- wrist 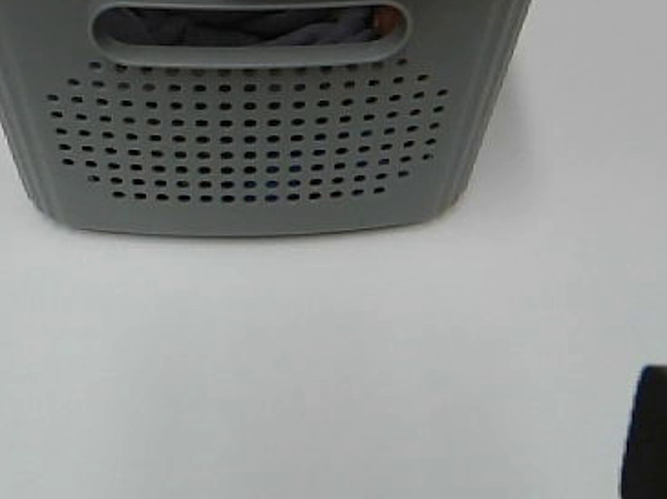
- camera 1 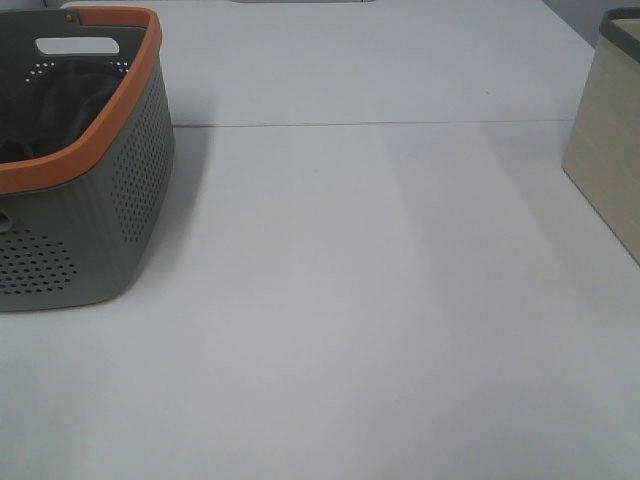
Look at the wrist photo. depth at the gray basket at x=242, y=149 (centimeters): 39.0
